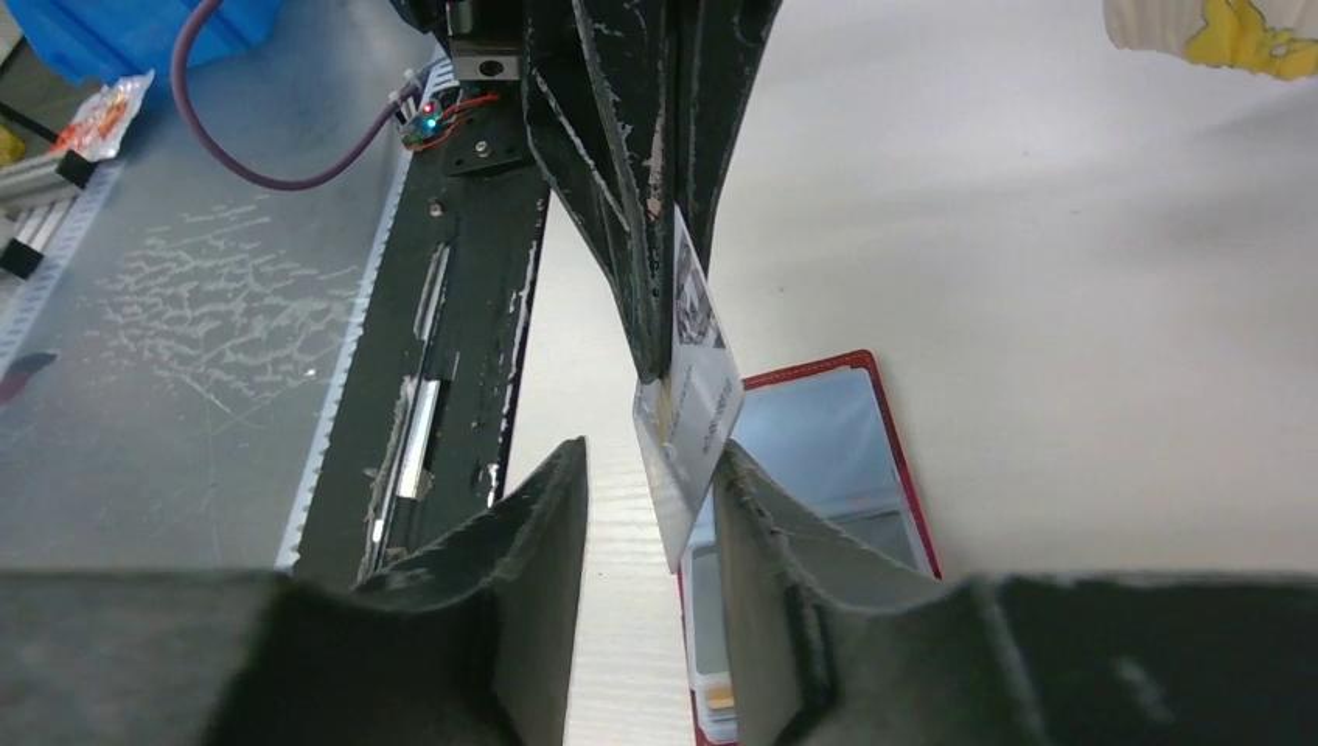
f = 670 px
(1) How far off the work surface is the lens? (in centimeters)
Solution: 28.4
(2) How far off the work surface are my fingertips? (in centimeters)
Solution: 15.2
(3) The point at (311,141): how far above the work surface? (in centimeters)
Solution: 0.0
